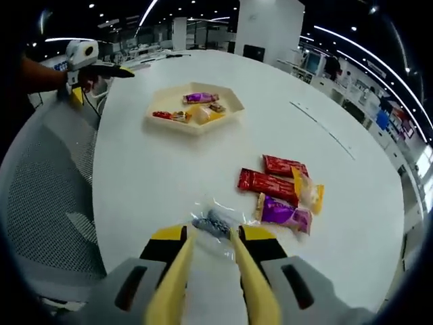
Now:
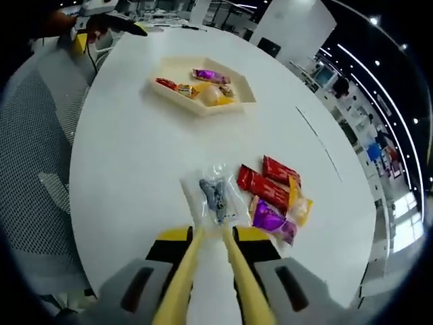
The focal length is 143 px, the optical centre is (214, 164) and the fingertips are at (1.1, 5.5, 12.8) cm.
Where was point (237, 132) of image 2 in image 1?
[234, 140]
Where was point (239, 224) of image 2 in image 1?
[246, 223]
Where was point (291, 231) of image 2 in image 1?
[304, 220]
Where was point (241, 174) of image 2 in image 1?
[243, 176]
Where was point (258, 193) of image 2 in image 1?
[262, 191]
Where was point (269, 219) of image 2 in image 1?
[277, 212]
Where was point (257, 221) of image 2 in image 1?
[266, 216]
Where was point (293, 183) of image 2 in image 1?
[297, 174]
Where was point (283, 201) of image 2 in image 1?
[289, 192]
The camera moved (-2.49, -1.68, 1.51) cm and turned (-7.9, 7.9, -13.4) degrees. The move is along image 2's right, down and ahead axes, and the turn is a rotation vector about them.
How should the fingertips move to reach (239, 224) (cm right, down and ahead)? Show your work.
Same point in image 1: (246, 223)
Lens distortion: small
Corrected for the turn = (246, 223) rotated by (7.9, -7.9, 13.4) degrees = (214, 204)
Shift in x = 214 - 239 = -25 px
Pixels from centre = 214 - 214 = 0 px
Depth = (focal length * move right - pixels from centre * move ahead) / shift = (143 * (-2.49) - 0 * 1.51) / (-25) = (-356.07 - 0) / (-25) = -356.07 / (-25) = 14.2 cm
Right of the camera ~ 2.7 cm
Down from the camera ~ 6.4 cm
Offset = (right, down, depth) - fingertips = (2.7, 6.4, 14.2) - (1.1, 5.5, 12.8) = (1.6, 0.9, 1.4) cm
If I closed now, would that point be between the fingertips? maybe
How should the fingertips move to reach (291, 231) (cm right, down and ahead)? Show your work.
Same point in image 1: (304, 220)
Lens distortion: too large to triangulate
Depth ~ 14.8 cm
Right of the camera ~ 9.9 cm
Down from the camera ~ 8.7 cm
Offset = (right, down, depth) - fingertips = (9.9, 8.7, 14.8) - (1.1, 5.5, 12.8) = (8.8, 3.2, 2.0) cm
If I closed now, would that point be between the fingertips? no
